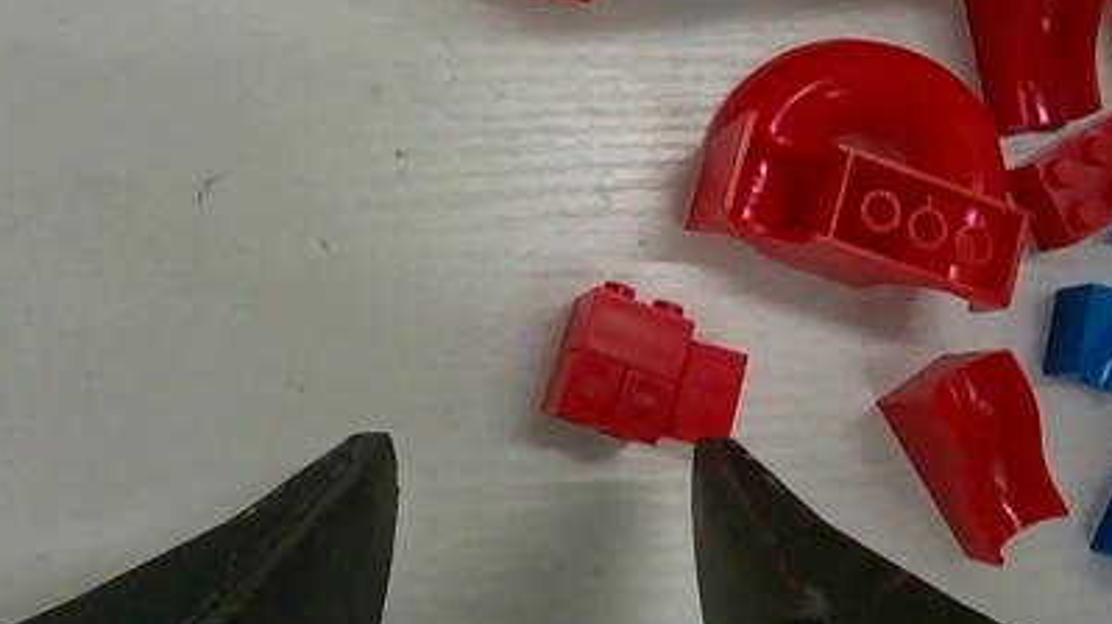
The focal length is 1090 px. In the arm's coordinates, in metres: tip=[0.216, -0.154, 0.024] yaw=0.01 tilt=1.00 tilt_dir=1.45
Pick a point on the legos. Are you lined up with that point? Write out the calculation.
Legos: at (1096, 171)
Where the gripper would land, going straight down: (537, 459)
Error right in the image ≈ 0.093 m
Error up in the image ≈ 0.047 m
Image right, in the arm's axes = (cos(yaw), sin(yaw)) = (cos(0.01), sin(0.01)) = (1.000, 0.010)
Image up, in the arm's axes = (-sin(yaw), cos(yaw)) = (-0.010, 1.000)
Move = error right · image right + error up · image up = 0.093 · (1.000, 0.010) + 0.047 · (-0.010, 1.000) = (0.093, 0.048) m
Goal = tip + move = (0.216, -0.154) + (0.093, 0.048) = (0.309, -0.106) m
Length of the move = √(0.093² + 0.048²) = 0.105 m
Lined up (within 0.02 m)? 0.105 ≥ 0.02, so no
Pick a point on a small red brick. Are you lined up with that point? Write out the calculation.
Small red brick: at (647, 363)
Where the gripper would land, going straight down: (537, 459)
Error right in the image ≈ 0.015 m
Error up in the image ≈ 0.015 m
Image right, in the arm's axes = (cos(yaw), sin(yaw)) = (cos(0.01), sin(0.01)) = (1.000, 0.010)
Image up, in the arm's axes = (-sin(yaw), cos(yaw)) = (-0.010, 1.000)
Move = error right · image right + error up · image up = 0.015 · (1.000, 0.010) + 0.015 · (-0.010, 1.000) = (0.015, 0.015) m
Goal = tip + move = (0.216, -0.154) + (0.015, 0.015) = (0.231, -0.139) m
Length of the move = √(0.015² + 0.015²) = 0.021 m
Lined up (within 0.02 m)? 0.021 ≥ 0.02, so no
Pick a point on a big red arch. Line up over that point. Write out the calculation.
Big red arch: at (859, 160)
Where the gripper would land, going straight down: (537, 459)
Error right in the image ≈ 0.046 m
Error up in the image ≈ 0.045 m
Image right, in the arm's axes = (cos(yaw), sin(yaw)) = (cos(0.01), sin(0.01)) = (1.000, 0.010)
Image up, in the arm's axes = (-sin(yaw), cos(yaw)) = (-0.010, 1.000)
Move = error right · image right + error up · image up = 0.046 · (1.000, 0.010) + 0.045 · (-0.010, 1.000) = (0.046, 0.045) m
Goal = tip + move = (0.216, -0.154) + (0.046, 0.045) = (0.262, -0.109) m
Length of the move = √(0.046² + 0.045²) = 0.064 m
Lined up to begin with (within 0.02 m)? 0.064 ≥ 0.02, so no
